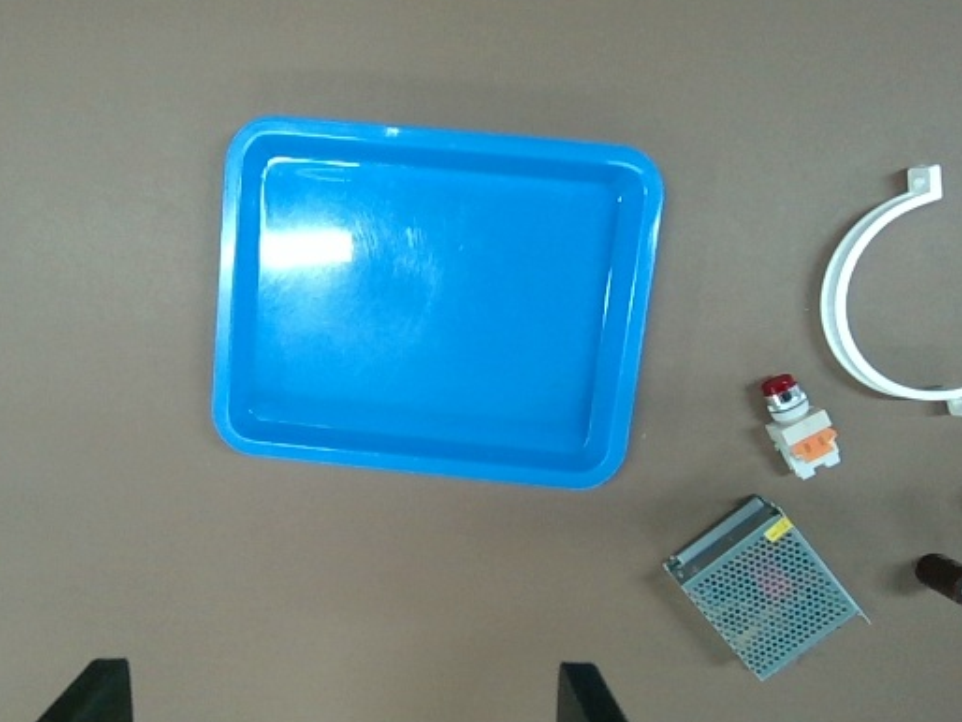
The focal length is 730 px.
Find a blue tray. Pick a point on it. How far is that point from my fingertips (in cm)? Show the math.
Where the fingertips would meet: pixel (344, 703), depth ≈ 16.4 cm
Blue tray: pixel (435, 290), depth ≈ 59.0 cm
Forward = object depth − fingertip depth = 59.0 − 16.4 = 42.6 cm
Right of the fingertips ≈ 4.7 cm
Down from the fingertips ≈ -17.4 cm
Distance = √(forward² + right² + down²) = √(42.6² + 4.7² + (-17.4)²) = 46.3 cm
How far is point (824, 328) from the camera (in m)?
0.571
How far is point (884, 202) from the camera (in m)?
0.554
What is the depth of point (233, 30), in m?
0.567
